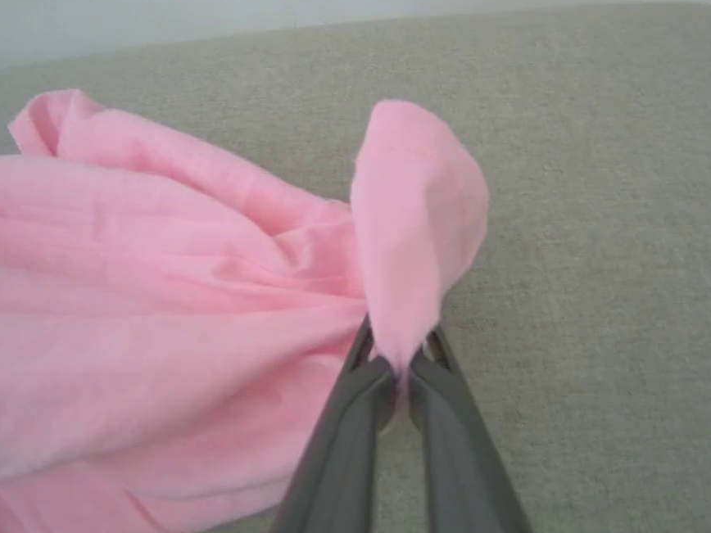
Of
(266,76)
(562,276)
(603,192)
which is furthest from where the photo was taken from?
(266,76)

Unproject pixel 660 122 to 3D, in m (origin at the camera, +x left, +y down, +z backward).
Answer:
(-0.186, -0.089, -0.224)

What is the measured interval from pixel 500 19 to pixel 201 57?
23.4 centimetres

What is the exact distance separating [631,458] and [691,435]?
0.027m

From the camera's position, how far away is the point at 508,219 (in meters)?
0.200

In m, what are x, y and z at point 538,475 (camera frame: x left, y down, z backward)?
(-0.069, 0.080, -0.148)

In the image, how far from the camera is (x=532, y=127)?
23.1cm

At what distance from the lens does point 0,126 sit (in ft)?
0.988

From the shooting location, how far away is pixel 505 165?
0.712 feet

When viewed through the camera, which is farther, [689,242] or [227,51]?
[227,51]

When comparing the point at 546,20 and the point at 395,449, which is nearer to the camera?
the point at 395,449

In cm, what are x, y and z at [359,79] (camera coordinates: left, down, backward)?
(-0.2, -12.8, -27.4)

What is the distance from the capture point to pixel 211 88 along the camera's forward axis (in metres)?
0.290

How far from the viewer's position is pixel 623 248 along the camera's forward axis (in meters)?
0.184

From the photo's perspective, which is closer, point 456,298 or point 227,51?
point 456,298

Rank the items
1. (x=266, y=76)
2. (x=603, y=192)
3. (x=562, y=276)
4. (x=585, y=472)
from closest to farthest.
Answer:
(x=585, y=472)
(x=562, y=276)
(x=603, y=192)
(x=266, y=76)

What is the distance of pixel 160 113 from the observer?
0.920ft

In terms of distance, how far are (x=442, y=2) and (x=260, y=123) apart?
0.304 metres

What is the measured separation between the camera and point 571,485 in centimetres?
14.5

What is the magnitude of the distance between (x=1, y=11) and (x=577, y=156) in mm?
625

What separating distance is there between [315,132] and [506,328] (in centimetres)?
16.1

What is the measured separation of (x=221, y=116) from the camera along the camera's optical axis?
26.8 centimetres

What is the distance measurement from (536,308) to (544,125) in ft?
0.401
